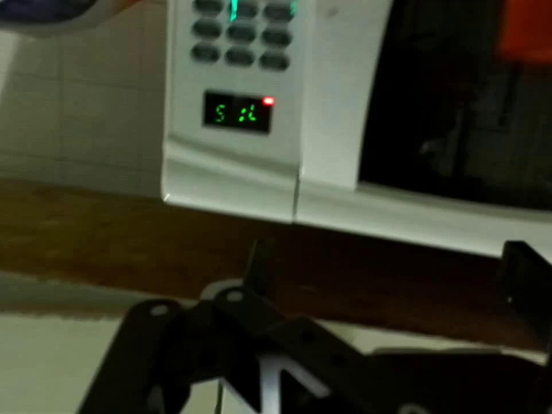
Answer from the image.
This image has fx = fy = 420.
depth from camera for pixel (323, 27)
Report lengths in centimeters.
around 19.1cm
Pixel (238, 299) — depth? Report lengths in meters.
around 0.114m
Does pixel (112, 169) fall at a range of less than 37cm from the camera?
no
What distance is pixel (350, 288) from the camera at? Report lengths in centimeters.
around 33.8cm
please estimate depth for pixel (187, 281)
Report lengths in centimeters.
around 32.2cm
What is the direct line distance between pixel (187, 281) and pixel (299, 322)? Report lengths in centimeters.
around 23.9cm
